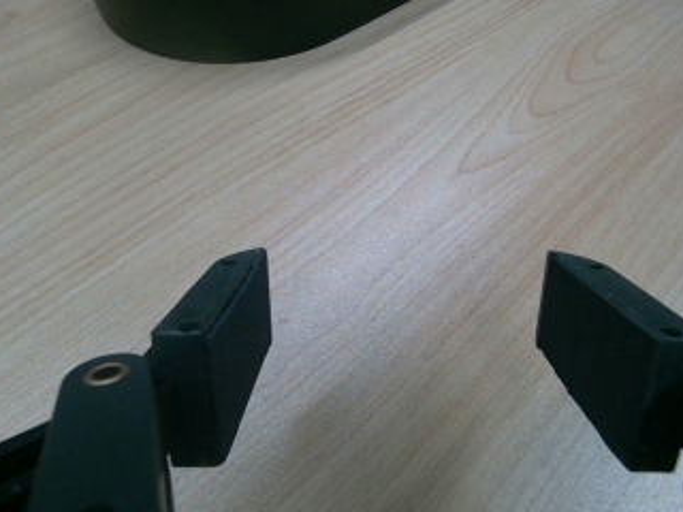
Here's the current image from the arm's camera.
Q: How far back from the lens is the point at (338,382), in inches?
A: Approximately 5.0 inches.
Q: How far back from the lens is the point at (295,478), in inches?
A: Approximately 4.5 inches.
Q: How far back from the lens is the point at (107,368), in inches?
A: Approximately 2.7 inches.
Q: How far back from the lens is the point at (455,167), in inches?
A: Approximately 6.6 inches.
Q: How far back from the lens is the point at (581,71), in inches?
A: Approximately 7.8 inches.
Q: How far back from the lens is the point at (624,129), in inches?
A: Approximately 7.0 inches.
